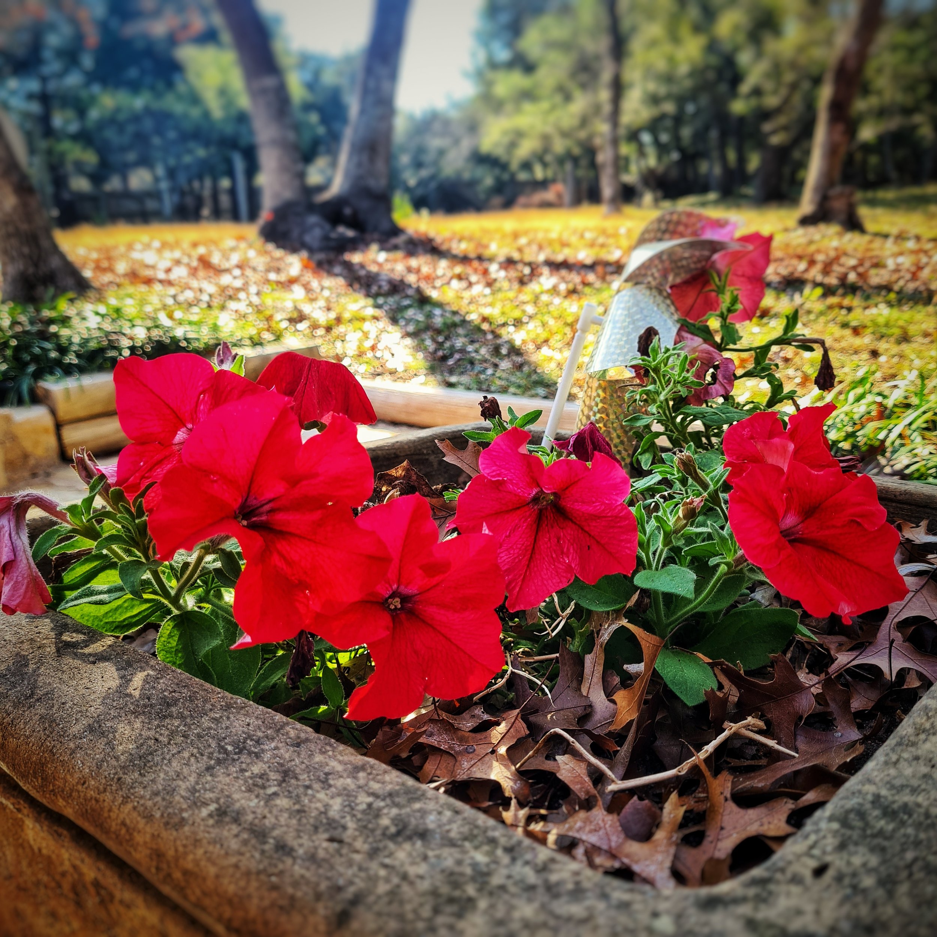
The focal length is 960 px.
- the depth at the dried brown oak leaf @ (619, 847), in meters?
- 0.351 meters.
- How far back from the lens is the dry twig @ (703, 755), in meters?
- 0.372 meters.
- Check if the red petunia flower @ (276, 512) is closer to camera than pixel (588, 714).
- Yes.
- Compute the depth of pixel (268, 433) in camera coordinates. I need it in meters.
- 0.336 meters.
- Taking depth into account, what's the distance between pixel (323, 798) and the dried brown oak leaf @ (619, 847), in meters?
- 0.110 meters.
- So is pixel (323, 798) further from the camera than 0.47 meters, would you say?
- No.
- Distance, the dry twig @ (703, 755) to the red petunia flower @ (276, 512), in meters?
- 0.189 meters.
